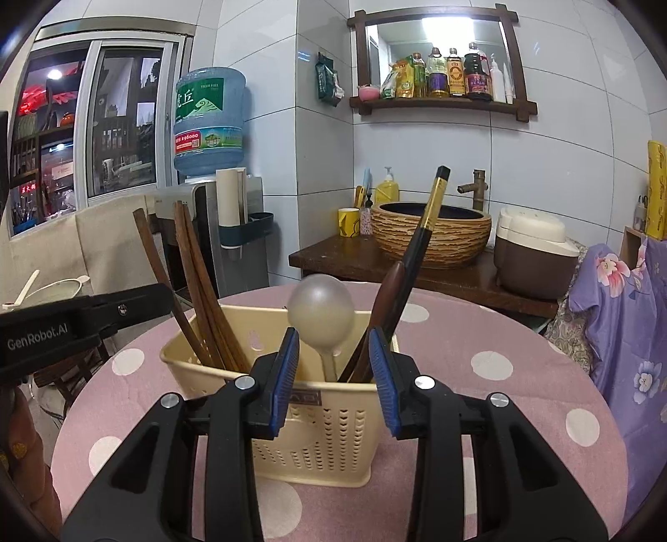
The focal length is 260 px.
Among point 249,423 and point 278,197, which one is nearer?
point 249,423

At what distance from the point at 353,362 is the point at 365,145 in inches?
41.19

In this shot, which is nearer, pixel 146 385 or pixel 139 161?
pixel 146 385

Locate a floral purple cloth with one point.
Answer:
(625, 316)

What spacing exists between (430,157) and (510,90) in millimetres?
451

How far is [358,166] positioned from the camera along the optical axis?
1.065 m

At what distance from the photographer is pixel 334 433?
13.1 cm

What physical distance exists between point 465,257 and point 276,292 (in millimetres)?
489

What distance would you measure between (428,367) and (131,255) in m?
0.995

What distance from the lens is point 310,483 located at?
171 mm

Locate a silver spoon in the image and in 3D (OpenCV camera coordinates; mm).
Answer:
[321, 313], at (-6, 22, 127)

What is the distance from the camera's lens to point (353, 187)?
110.2 cm

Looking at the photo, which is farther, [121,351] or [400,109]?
[400,109]

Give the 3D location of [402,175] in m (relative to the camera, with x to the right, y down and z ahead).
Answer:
(0.281, -0.388, 0.984)

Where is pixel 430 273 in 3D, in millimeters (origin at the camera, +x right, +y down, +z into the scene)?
(248, 10, 632)

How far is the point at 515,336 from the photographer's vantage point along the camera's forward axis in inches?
14.03

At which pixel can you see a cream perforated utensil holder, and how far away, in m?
(308,421), 0.127 m

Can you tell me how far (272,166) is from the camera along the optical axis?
80.6cm

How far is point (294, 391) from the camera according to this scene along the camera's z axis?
11.5cm

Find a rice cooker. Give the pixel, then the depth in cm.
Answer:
(533,259), 42.6 cm

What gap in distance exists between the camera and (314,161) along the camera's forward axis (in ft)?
2.734
